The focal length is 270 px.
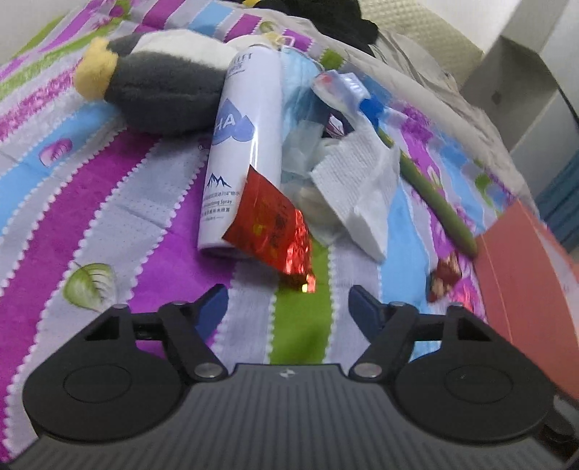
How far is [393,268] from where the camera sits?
0.271 m

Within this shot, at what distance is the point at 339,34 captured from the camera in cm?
74.0

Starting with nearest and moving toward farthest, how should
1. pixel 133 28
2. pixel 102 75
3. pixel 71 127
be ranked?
pixel 102 75 → pixel 71 127 → pixel 133 28

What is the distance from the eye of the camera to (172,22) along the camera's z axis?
44.8 cm

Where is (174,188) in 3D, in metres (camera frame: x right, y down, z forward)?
(-0.105, -0.036, 0.234)

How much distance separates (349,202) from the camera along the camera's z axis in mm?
251

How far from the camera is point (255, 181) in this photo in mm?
184

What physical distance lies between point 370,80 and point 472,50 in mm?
1750

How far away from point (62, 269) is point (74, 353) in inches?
5.67

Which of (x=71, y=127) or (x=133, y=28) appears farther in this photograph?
(x=133, y=28)

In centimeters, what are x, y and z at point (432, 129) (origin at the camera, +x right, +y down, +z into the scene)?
(34.9, -23.8, 56.1)

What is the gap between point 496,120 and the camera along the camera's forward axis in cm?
163.6

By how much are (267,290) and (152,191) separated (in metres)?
0.135

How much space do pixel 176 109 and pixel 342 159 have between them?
16.4cm

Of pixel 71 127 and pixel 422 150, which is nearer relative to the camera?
pixel 71 127

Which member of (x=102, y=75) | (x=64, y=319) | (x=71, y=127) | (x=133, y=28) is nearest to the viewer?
(x=64, y=319)

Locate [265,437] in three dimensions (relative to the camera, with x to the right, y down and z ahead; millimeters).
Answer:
(-4, 38, 38)

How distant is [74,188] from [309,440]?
0.258 metres

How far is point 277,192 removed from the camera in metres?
0.204

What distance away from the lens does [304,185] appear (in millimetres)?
278

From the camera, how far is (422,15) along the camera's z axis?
125.9 cm

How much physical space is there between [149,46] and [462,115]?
1.048 m

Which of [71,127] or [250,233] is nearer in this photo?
[250,233]
